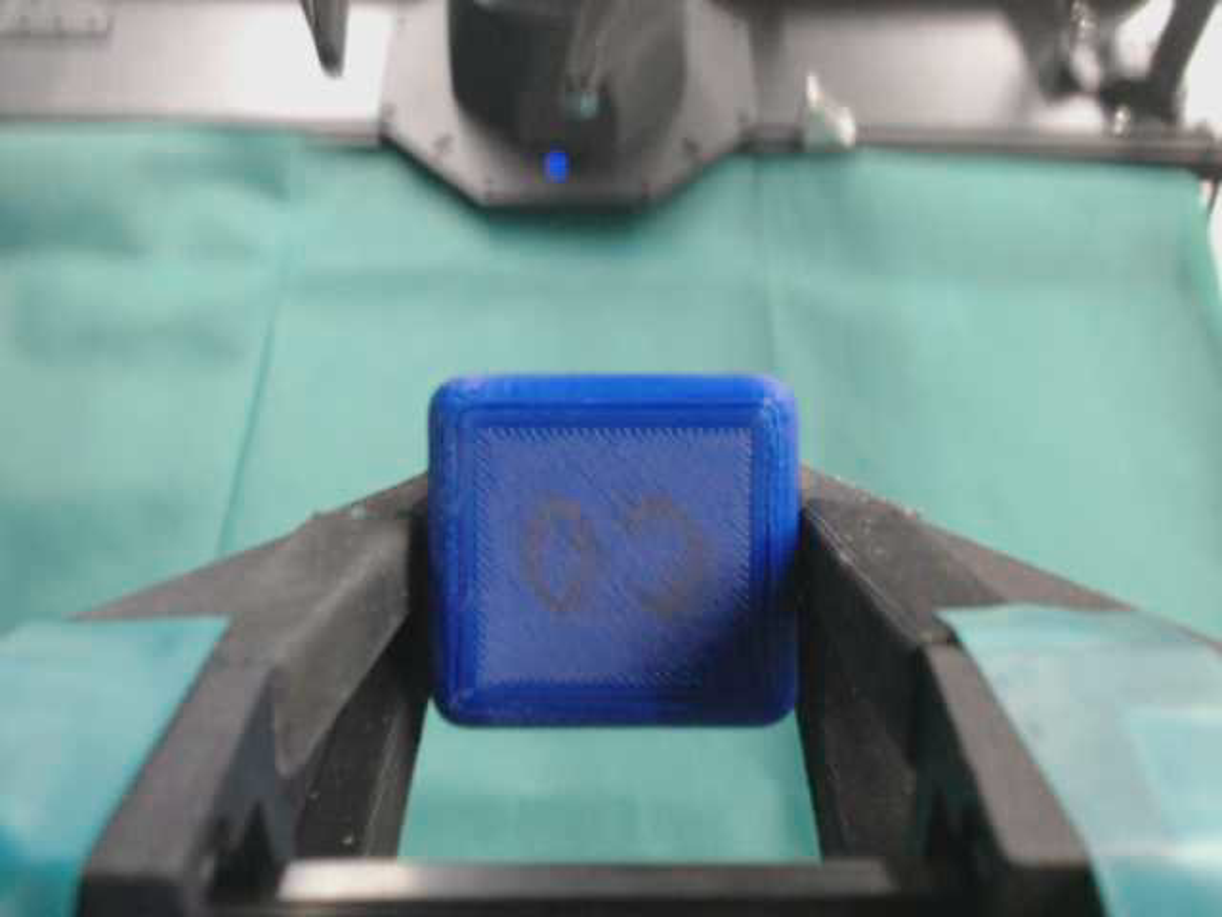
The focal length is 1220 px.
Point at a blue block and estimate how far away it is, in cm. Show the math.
Location: (613, 514)
Edge pixels: (430, 550), (793, 550)
Apparent size = 793 - 430 = 363 px
Actual size ~ 4.1 cm
Distance from the camera = focal length * actual size / apparent size = 1220 * 4.1 / 363 = 13.8 cm
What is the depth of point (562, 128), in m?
0.613
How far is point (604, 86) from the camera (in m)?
0.597
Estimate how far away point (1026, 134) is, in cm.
65.7
